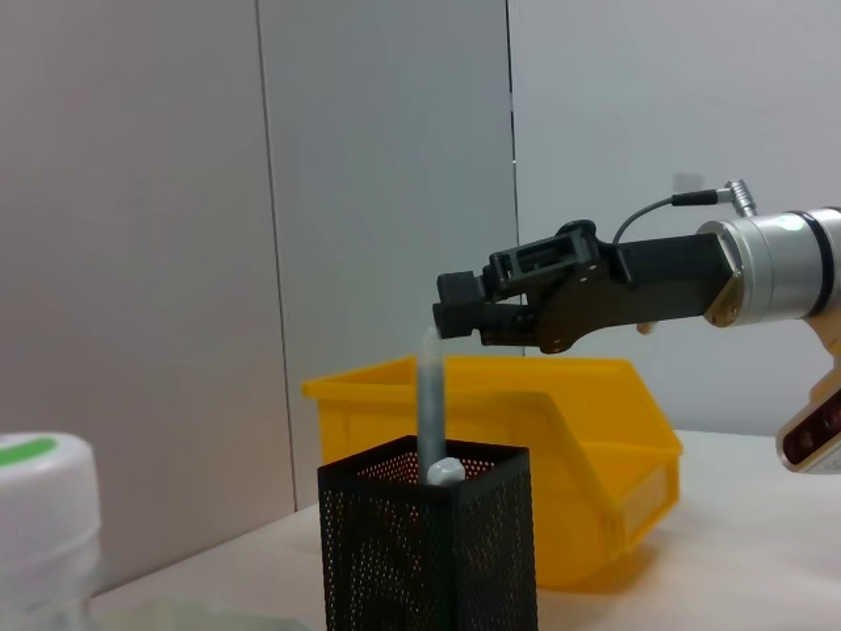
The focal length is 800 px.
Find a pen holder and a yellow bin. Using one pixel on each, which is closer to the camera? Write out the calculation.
Pen holder: at (418, 558), depth ≈ 32.9 cm
Yellow bin: at (602, 443), depth ≈ 57.2 cm
Depths: 32.9 < 57.2
Closer: pen holder
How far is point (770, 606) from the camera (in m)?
0.444
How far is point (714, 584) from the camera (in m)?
0.478
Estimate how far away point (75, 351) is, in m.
0.507
